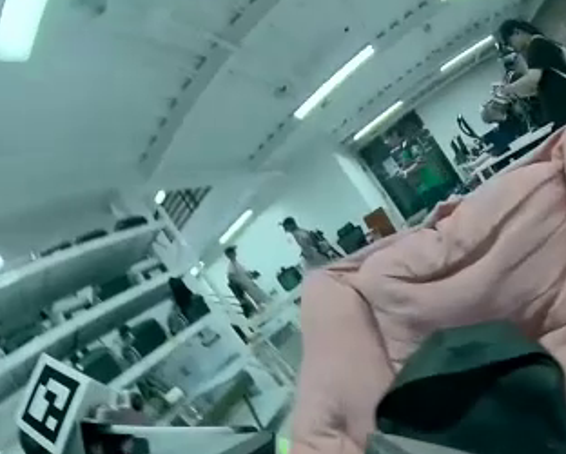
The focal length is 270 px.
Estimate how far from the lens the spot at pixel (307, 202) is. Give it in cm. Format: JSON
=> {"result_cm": 518.3}
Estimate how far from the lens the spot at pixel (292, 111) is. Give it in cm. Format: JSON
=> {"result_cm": 426.1}
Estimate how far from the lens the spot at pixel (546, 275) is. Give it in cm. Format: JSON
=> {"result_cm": 25.1}
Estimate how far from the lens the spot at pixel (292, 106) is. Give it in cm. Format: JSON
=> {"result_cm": 415.4}
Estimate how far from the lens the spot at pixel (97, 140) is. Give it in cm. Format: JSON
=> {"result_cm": 245.4}
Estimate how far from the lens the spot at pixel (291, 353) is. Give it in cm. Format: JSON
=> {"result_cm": 282.2}
